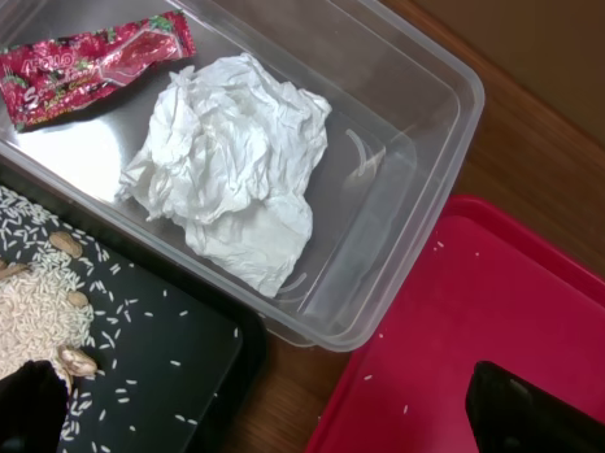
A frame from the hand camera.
How long would the small red wrapper at (56, 73) be if I held it up to a ruler? Roughly is fine. -> Looks like 13 cm.
I'd like to know the width of the small red wrapper at (56, 73). Roughly is fine. -> Probably around 5 cm.
